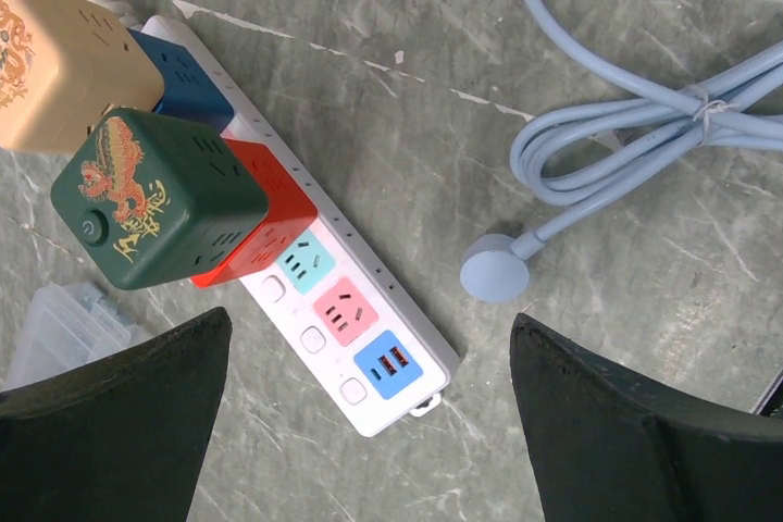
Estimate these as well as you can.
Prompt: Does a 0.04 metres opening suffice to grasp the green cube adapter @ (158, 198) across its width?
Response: nope

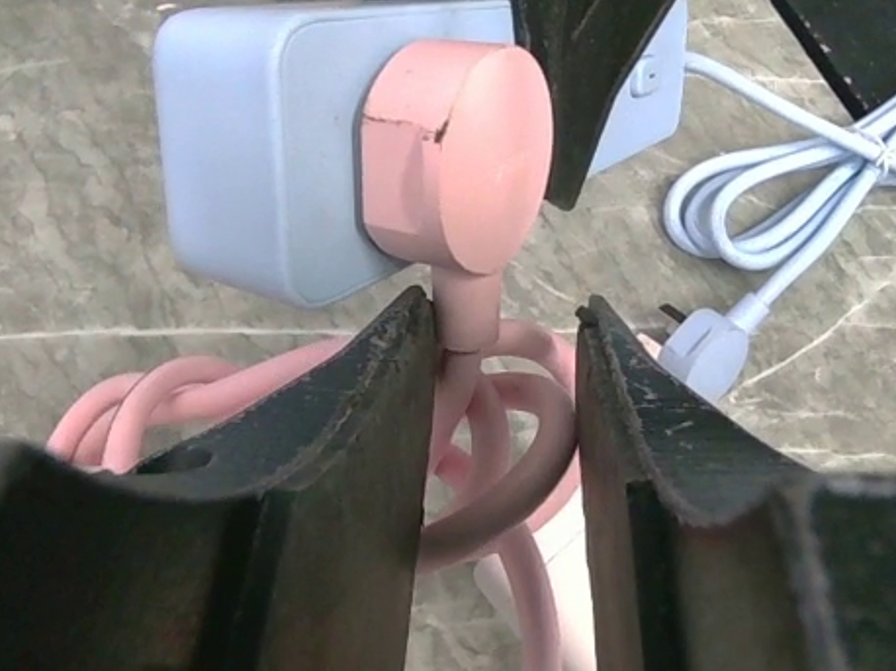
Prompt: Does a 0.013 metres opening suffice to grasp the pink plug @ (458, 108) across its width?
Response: nope

